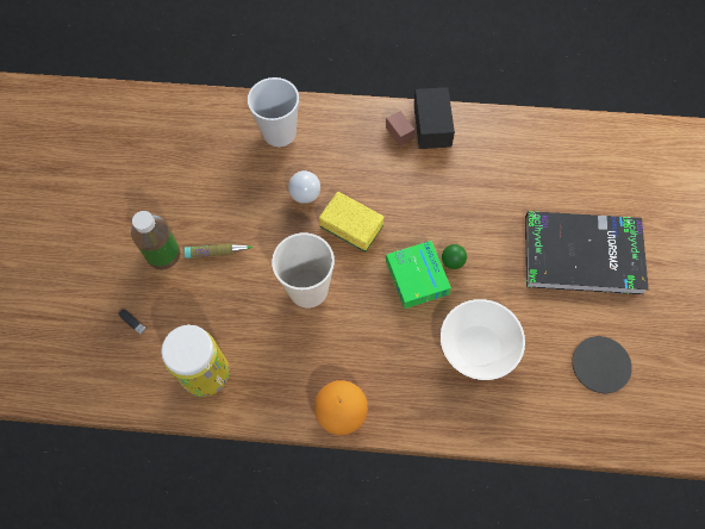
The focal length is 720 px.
Question: Tell me how far into the scene the spot at pixel (467, 117) sits, measured from the camera. In cm, please. Just the number.
Answer: 125.9

Question: Tell me how far into the scene the cup at (275, 105) sits, measured from the camera. In cm, please. Just the number.
Answer: 122.9

Question: Tell me how far into the scene the block at (400, 129) sits, measured from the camera. In cm, please. Just the number.
Answer: 121.5

Question: Tell me how far into the scene the box at (417, 274) sits, measured from the camera. In cm, please. Just the number.
Answer: 111.0

Question: Tell me how far into the scene the spot at pixel (600, 369) sits, measured from the camera. In cm, please. Just the number.
Answer: 107.2

Question: Tell me how far into the scene the sponge at (351, 222) sits, measured from the camera. In cm, please. Just the number.
Answer: 114.2

Question: Find the depth of the spot at pixel (344, 238). In cm, please. Just the number.
Answer: 115.7

